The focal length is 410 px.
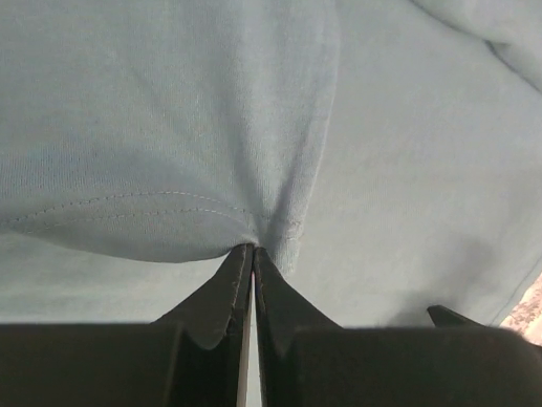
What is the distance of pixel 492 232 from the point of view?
0.334 meters

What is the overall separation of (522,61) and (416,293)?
17.8 centimetres

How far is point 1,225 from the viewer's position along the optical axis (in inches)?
5.92

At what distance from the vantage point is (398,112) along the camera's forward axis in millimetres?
222

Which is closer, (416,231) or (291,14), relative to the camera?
(291,14)

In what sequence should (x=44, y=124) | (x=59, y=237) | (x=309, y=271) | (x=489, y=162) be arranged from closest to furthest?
(x=44, y=124) < (x=59, y=237) < (x=309, y=271) < (x=489, y=162)

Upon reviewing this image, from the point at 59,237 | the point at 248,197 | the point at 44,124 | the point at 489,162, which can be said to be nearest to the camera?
the point at 44,124

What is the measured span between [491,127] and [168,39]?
0.699 feet

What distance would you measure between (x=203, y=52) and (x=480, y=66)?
16.4 centimetres

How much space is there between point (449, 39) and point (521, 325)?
39.9cm

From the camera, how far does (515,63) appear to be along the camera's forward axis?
0.243 m

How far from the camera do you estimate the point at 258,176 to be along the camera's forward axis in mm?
193

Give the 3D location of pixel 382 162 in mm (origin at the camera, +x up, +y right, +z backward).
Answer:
(23, 63, -235)

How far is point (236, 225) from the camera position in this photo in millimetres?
201

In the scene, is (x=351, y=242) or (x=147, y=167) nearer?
(x=147, y=167)

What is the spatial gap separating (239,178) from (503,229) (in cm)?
25.7

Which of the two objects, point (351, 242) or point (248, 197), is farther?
point (351, 242)

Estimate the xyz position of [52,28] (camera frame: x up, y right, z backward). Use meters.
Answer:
(0.057, -0.072, -0.131)

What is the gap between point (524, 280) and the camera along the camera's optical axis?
0.418m

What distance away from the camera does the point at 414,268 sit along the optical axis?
1.007 feet

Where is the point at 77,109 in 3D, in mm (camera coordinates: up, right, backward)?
(34, -71, -146)

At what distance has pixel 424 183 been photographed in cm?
26.2

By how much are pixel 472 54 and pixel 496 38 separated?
0.043 feet
